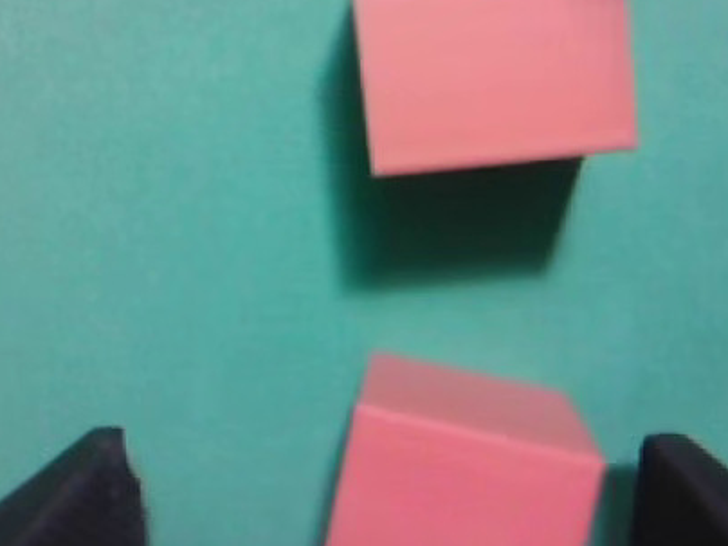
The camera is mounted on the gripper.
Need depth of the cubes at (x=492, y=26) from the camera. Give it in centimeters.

10.5 cm

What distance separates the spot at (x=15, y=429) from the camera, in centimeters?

14.7 cm

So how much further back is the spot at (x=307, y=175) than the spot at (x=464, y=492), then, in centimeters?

2.5 cm

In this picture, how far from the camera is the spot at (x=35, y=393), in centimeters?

14.6 cm

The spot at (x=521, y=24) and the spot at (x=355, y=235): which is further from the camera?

the spot at (x=355, y=235)

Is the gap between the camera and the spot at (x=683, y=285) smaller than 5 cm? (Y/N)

N

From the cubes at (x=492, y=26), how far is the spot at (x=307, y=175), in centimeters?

4.1 cm

